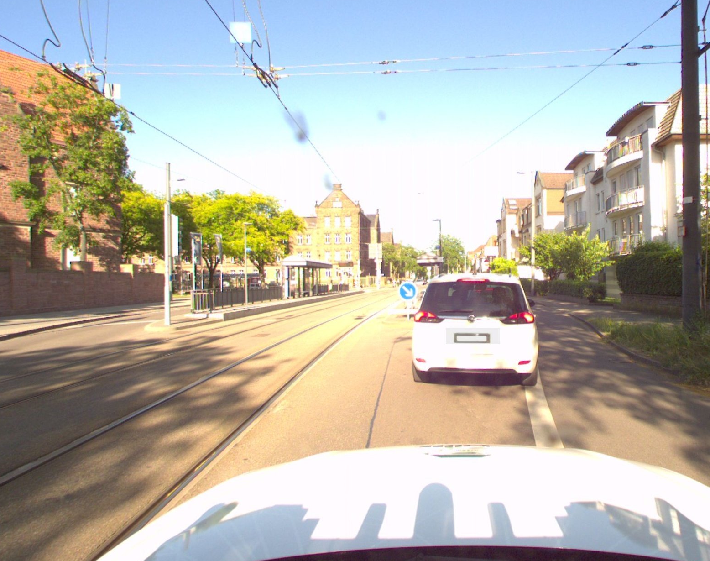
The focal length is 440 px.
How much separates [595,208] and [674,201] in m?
10.8

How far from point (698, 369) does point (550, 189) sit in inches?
1789

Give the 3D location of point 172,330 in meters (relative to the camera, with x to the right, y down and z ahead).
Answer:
(-5.57, 1.59, 15.77)

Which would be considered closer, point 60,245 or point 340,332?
point 340,332

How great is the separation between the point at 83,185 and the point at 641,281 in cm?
3917

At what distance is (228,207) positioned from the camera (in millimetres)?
57704

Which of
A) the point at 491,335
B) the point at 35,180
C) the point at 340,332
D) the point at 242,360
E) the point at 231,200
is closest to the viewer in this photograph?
the point at 491,335

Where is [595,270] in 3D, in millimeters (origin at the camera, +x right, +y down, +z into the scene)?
(15316, -666, 25635)

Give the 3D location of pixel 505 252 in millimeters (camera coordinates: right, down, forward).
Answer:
(23706, -4300, 65726)

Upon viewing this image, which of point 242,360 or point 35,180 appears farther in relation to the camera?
point 35,180

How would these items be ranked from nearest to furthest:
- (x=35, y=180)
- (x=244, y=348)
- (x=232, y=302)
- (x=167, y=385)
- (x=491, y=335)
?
1. (x=491, y=335)
2. (x=167, y=385)
3. (x=244, y=348)
4. (x=232, y=302)
5. (x=35, y=180)

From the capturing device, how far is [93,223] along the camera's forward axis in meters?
42.4

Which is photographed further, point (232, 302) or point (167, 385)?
point (232, 302)

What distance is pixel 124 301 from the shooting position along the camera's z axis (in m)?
32.8

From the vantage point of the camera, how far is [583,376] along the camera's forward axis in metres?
6.28

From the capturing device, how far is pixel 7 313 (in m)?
23.4

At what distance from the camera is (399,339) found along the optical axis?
11.3 meters

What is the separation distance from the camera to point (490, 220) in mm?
56856

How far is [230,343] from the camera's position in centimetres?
1226

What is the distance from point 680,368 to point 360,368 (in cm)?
518

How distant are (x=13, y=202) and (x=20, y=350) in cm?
2822

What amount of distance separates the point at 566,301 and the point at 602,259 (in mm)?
9100

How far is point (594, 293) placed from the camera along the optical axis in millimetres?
21026
